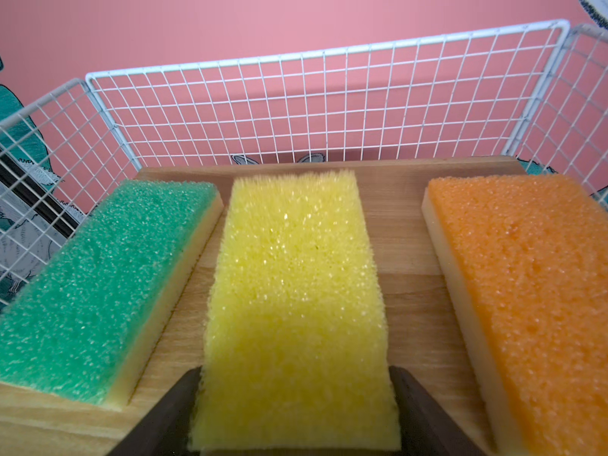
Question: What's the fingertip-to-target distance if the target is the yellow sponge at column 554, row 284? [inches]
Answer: That's about 4.1 in.

